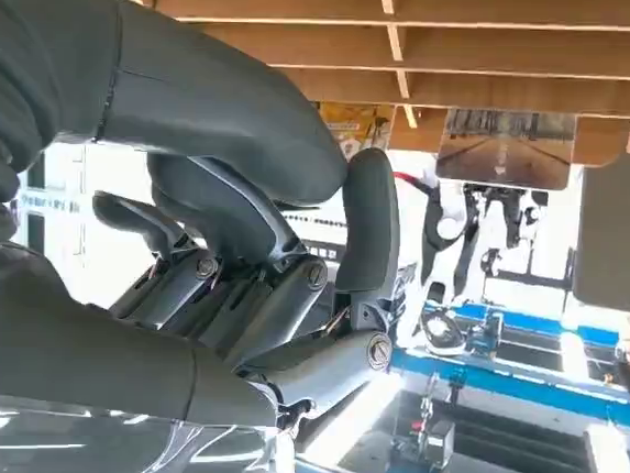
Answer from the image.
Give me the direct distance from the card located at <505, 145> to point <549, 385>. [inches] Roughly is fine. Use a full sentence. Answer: Taking depth into account, the card located at <505, 145> and point <549, 385> are 181 in apart.
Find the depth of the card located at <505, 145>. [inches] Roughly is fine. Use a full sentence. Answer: The card located at <505, 145> is at a depth of 8 in.
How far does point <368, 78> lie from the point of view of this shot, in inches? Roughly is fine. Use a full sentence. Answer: Along the camera's viewing axis, point <368, 78> is 9 in out.
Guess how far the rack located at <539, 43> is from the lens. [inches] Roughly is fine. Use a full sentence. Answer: The z-distance from the camera to the rack located at <539, 43> is 7 in.
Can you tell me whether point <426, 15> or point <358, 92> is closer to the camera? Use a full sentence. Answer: In the depth comparison of point <426, 15> and point <358, 92>, the closer one is point <426, 15>.
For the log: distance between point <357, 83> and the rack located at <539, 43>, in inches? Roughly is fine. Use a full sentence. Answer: The actual distance between point <357, 83> and the rack located at <539, 43> is close to 3 in.
